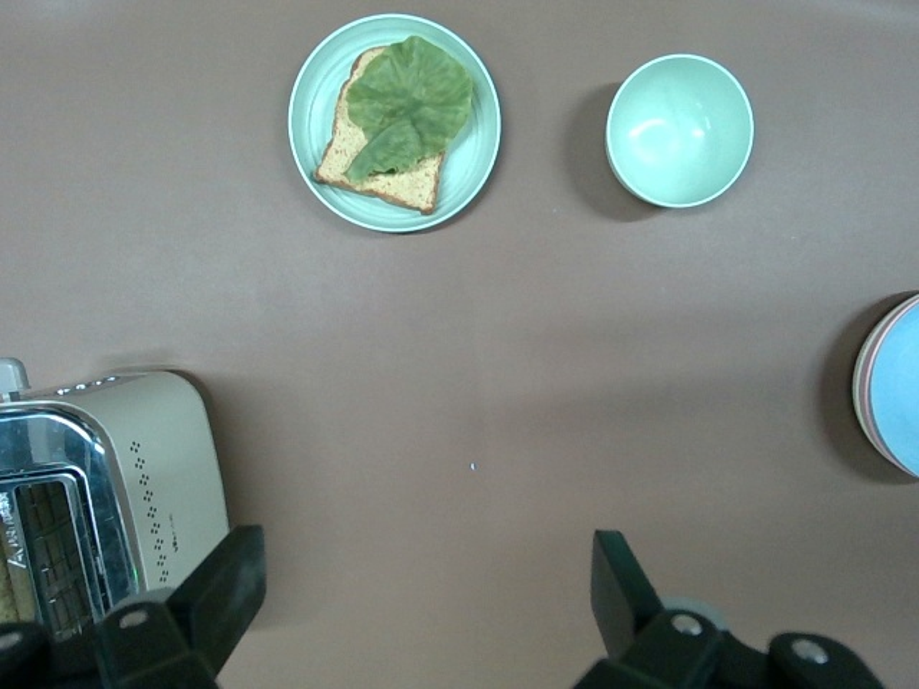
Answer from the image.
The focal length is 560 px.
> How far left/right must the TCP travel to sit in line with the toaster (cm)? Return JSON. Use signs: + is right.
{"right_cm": -24.1}
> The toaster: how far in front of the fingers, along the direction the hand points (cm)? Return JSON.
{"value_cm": 22.4}
